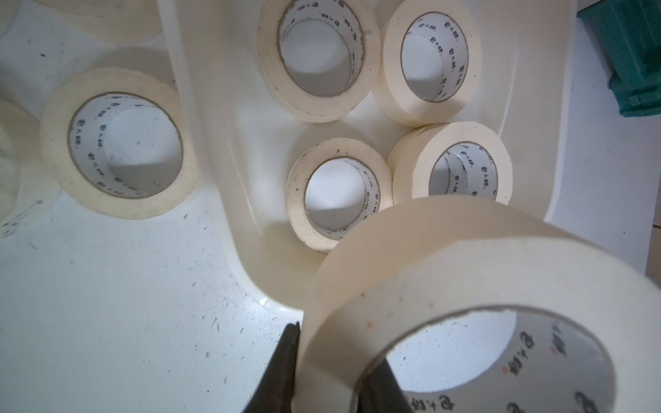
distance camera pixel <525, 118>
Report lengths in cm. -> 26.3 cm
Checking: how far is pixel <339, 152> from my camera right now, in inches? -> 8.8 in
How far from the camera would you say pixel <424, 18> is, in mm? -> 234 mm
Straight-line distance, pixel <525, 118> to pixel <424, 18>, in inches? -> 6.1 in
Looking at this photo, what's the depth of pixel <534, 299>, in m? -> 0.056 m
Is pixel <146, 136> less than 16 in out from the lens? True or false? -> true
